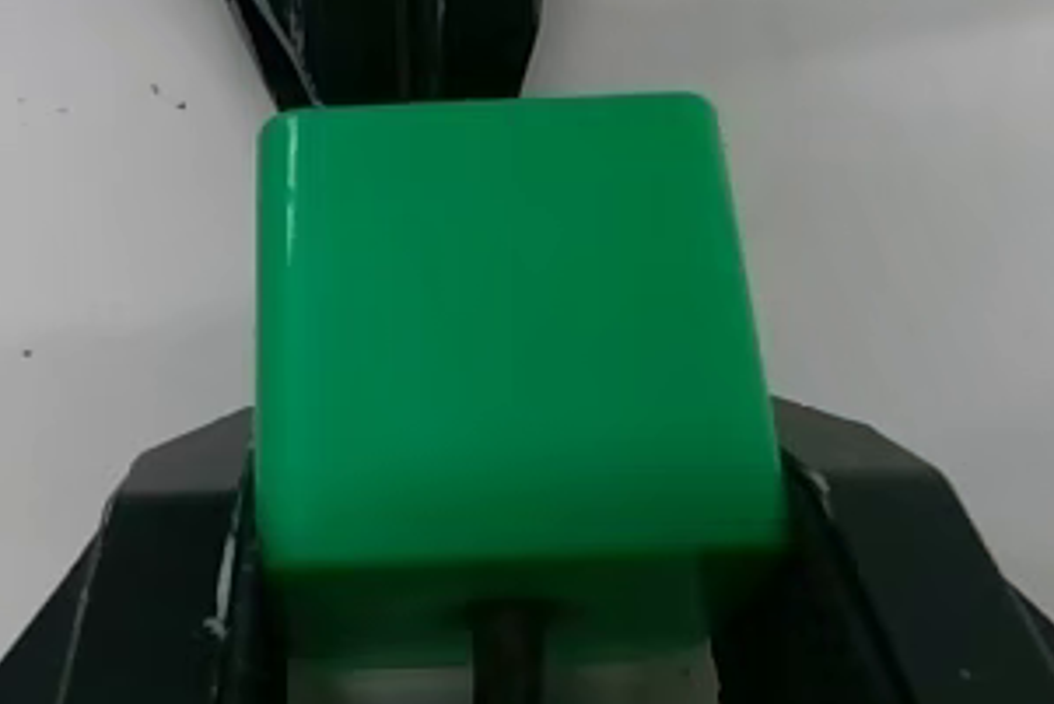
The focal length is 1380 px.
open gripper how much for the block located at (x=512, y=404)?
Approximately 2.7 centimeters
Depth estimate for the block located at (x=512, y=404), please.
Approximately 7.3 centimeters
